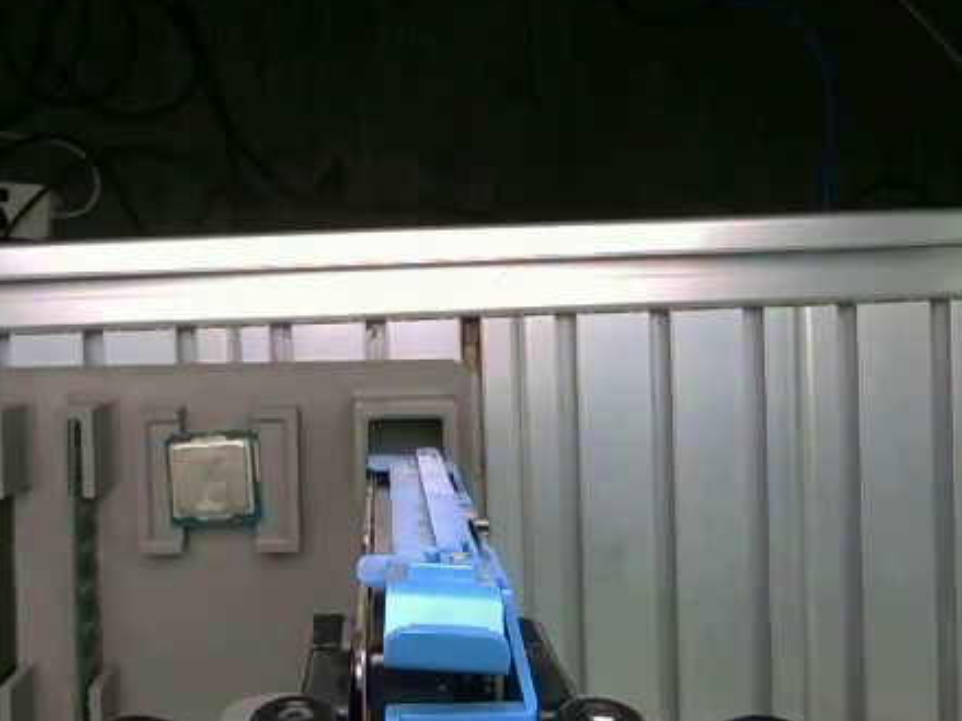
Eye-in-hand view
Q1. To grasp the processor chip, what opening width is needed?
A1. About 35mm.

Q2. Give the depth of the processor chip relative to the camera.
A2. About 344mm.

